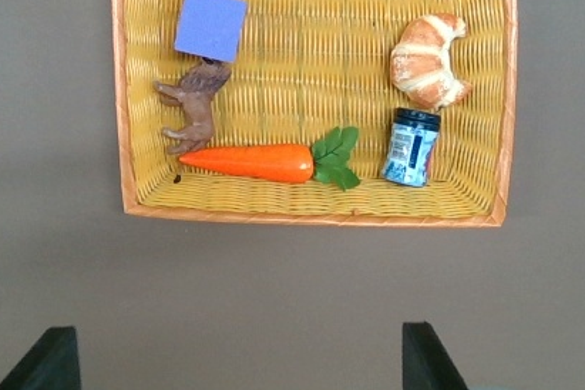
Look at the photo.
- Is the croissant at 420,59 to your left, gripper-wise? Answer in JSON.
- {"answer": false}
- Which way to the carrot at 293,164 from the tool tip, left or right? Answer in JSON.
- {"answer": "right"}
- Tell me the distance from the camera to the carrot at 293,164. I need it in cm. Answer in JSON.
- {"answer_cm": 58.5}
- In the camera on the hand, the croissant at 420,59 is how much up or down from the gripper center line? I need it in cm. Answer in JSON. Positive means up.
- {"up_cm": 8.7}
